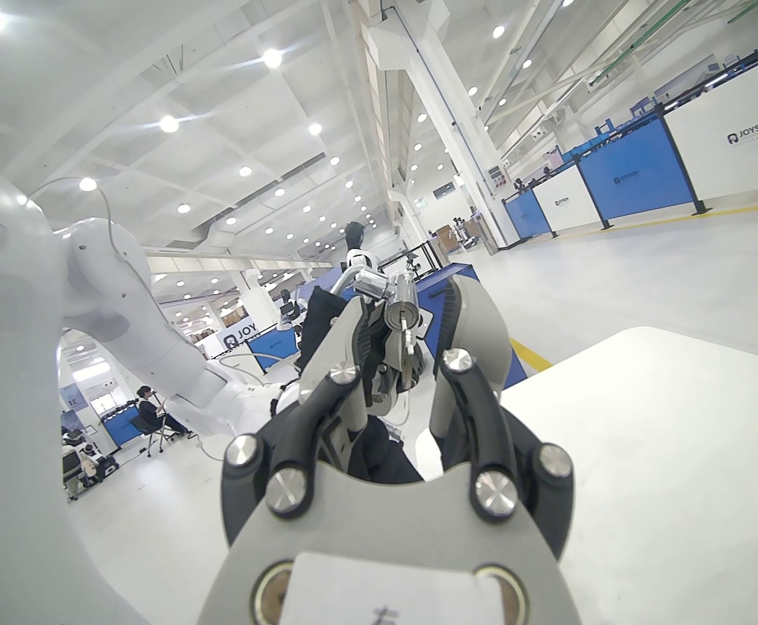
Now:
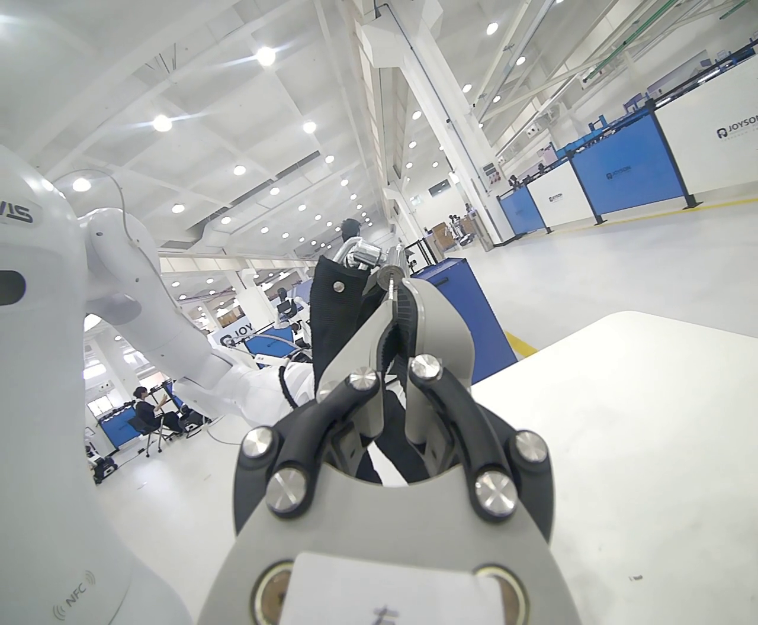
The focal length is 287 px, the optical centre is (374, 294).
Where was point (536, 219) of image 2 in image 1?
[541, 223]
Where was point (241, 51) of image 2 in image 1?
[248, 53]
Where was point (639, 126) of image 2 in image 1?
[647, 131]
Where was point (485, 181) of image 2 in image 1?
[491, 184]
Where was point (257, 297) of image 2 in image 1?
[260, 297]
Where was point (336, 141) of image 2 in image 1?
[341, 143]
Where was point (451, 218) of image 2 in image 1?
[455, 220]
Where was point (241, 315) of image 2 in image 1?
[245, 315]
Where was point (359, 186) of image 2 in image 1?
[363, 188]
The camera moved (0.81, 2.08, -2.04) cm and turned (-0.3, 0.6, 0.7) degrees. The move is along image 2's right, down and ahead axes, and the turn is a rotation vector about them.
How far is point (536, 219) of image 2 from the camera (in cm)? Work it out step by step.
In image 1: (541, 223)
Lens distortion: small
Corrected for the turn = (541, 223) rotated by (0.3, -0.6, -0.7) degrees = (536, 220)
Parallax in y = 220 - 219 = 1 px, too small to triangulate
Estimated depth ≈ 449.3 cm
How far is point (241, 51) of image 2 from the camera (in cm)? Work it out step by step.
In image 1: (248, 53)
Lens distortion: too large to triangulate
Estimated depth ≈ 309.5 cm
